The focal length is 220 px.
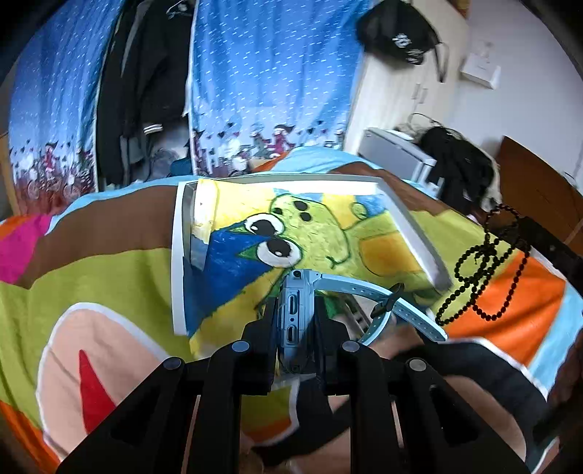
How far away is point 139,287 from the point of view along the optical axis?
7.56 inches

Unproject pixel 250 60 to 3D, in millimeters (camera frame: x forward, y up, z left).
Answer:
(593, 672, 153)

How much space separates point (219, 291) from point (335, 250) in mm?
161

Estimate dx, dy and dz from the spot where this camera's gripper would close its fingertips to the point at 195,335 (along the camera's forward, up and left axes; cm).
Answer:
(2.4, -3.6, 7.6)

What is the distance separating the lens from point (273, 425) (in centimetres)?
17.1

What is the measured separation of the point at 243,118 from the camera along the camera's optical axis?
73.9 centimetres

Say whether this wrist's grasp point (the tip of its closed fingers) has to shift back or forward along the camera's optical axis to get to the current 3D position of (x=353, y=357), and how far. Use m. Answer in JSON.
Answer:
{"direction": "back", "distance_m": 0.061}

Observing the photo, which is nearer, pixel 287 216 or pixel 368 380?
pixel 368 380

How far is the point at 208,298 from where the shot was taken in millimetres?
211

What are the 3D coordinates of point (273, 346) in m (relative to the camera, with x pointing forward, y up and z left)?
(0.082, -0.039, 0.008)

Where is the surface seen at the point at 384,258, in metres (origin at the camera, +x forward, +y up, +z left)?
(0.318, -0.020, -0.138)

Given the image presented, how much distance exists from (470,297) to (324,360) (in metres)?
0.381

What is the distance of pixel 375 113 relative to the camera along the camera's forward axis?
889 millimetres

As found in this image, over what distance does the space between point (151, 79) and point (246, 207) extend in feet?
2.429

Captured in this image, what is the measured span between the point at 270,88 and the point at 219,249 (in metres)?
0.731

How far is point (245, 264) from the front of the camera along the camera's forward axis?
0.252 meters

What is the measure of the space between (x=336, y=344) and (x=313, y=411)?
0.546 feet

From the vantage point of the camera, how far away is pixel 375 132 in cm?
88.1

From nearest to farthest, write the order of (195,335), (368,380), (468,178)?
(368,380), (195,335), (468,178)

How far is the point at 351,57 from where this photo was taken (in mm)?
630

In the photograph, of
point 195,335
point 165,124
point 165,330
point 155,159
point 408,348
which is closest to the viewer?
point 195,335

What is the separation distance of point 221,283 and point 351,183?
0.277 metres

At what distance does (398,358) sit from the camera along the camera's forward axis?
24.1 centimetres

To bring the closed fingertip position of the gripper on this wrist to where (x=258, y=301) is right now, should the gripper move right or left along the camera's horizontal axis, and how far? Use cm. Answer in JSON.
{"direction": "left", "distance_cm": 3.7}

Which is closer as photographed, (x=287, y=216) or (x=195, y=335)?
(x=195, y=335)

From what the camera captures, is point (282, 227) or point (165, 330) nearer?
point (165, 330)

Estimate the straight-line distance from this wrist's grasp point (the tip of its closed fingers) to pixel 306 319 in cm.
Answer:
3.2
